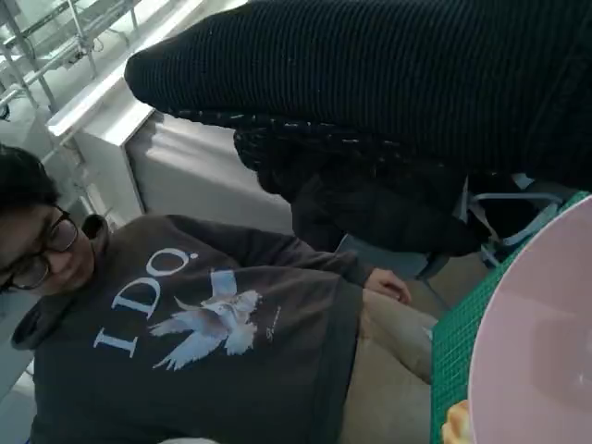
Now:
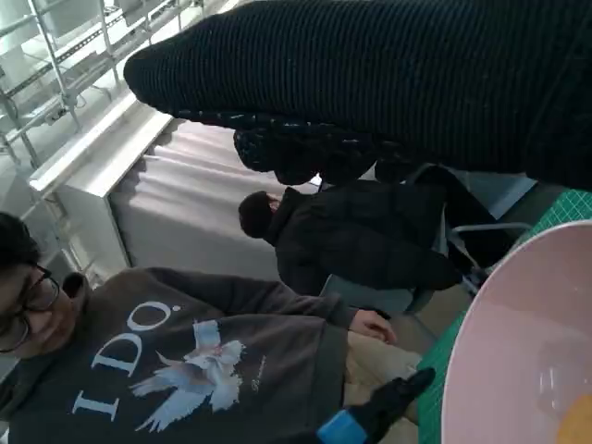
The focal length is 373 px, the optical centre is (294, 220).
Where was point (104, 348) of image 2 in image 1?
[124, 290]
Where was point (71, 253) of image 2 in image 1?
[89, 201]
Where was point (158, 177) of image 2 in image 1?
[175, 129]
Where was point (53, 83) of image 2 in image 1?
[69, 24]
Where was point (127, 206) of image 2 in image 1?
[143, 157]
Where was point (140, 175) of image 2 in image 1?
[157, 126]
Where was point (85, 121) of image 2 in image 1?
[102, 67]
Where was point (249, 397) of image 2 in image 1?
[263, 344]
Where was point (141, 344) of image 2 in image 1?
[159, 288]
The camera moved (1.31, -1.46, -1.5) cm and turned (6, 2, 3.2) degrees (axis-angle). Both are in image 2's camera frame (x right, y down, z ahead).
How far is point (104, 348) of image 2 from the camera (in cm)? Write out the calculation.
In image 1: (124, 290)
Lens distortion: small
With the camera's turn undone = (124, 290) rotated by (-6, -2, -3.2) degrees = (109, 343)
Parallax in x = 109 − 104 = 5 px, too small to triangulate
Depth ≈ 56.5 cm
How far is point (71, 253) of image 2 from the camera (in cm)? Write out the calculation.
In image 1: (89, 201)
Lens distortion: small
With the camera's turn undone = (89, 201) rotated by (-6, -2, -3.2) degrees = (72, 252)
Parallax in x = 72 − 71 = 1 px, too small to triangulate
Depth ≈ 351.0 cm
